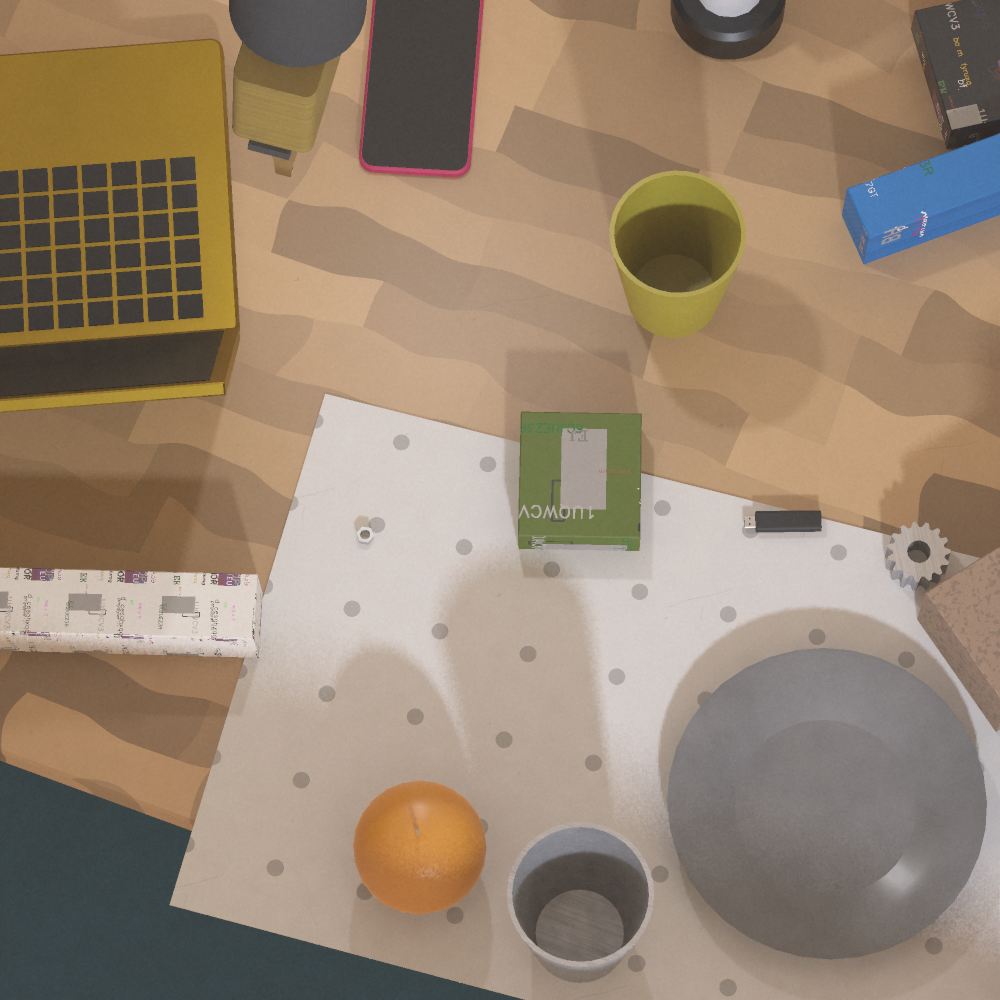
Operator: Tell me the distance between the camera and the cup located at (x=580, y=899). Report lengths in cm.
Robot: 219 centimetres.
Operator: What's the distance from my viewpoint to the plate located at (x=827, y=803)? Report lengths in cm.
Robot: 220 centimetres.
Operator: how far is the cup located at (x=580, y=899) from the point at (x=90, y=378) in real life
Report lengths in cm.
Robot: 43 centimetres.
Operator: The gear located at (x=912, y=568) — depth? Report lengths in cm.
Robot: 223 centimetres.
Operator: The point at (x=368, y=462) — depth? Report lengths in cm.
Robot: 228 centimetres.
